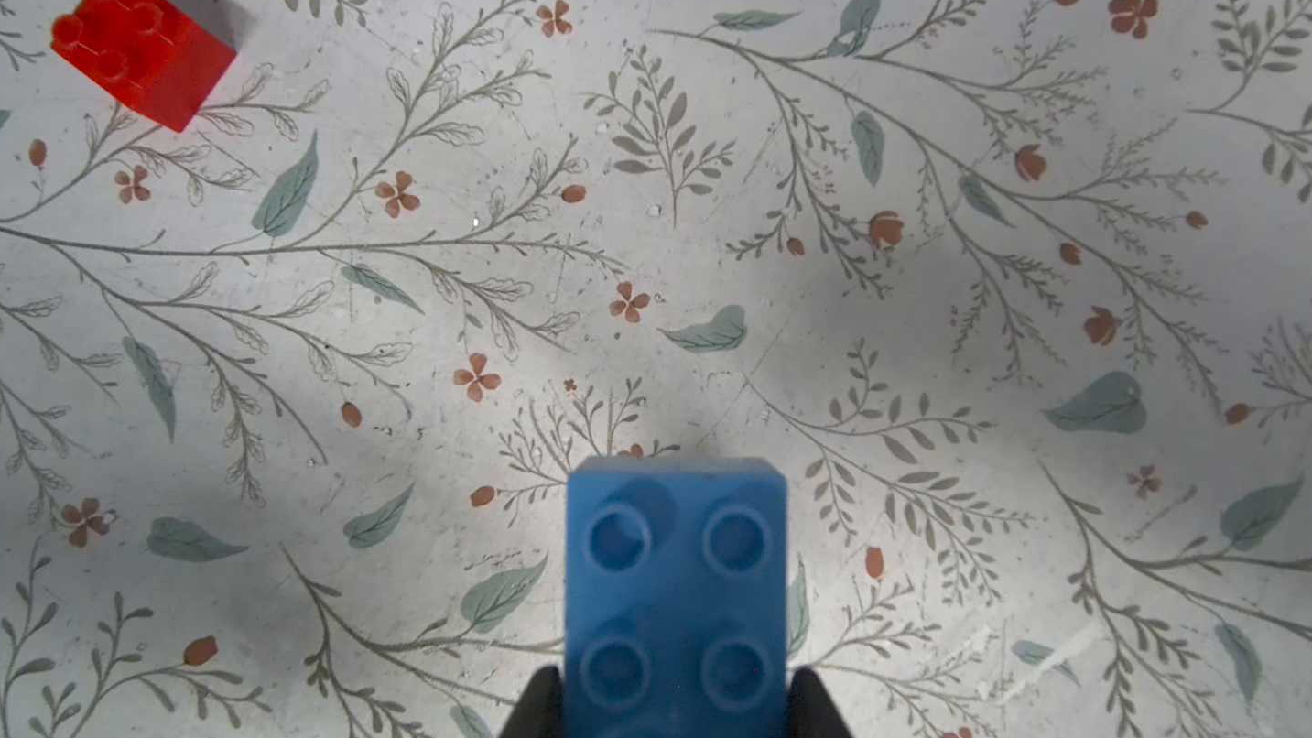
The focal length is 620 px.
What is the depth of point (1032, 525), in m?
0.20
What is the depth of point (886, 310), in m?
0.20
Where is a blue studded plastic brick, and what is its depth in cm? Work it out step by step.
Pixel: (676, 582)
Edges: (565, 685), (784, 686)
Apparent size = sqrt((784 - 565)^2 + (686 - 685)^2) = 219 px
True size ≈ 2.8 cm
Distance from the camera = focal length * true size / apparent size = 620 * 2.8 / 219 = 7.9 cm
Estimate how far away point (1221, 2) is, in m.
0.21
